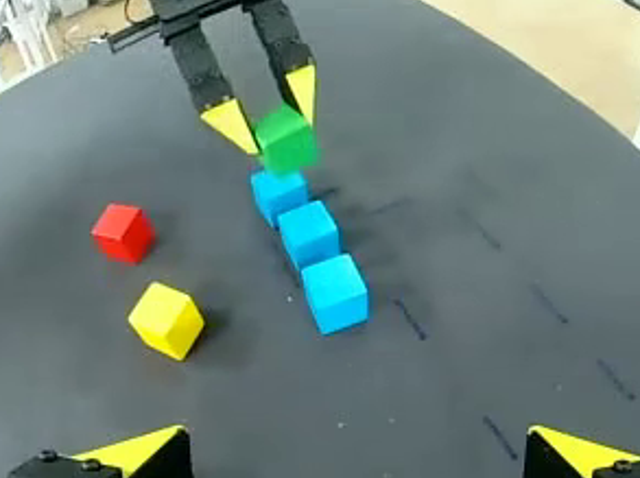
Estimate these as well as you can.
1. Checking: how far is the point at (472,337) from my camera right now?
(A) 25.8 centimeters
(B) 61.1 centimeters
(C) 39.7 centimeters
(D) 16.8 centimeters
A
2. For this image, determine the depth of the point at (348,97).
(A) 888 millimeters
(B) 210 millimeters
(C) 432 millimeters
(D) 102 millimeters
C
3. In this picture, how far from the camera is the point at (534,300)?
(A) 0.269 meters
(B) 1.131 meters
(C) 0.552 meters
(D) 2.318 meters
A
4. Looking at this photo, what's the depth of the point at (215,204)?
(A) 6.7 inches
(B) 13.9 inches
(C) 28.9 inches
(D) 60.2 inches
B
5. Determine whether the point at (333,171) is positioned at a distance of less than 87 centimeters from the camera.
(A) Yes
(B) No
A
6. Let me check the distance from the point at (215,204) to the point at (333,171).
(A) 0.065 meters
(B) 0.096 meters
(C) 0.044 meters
B
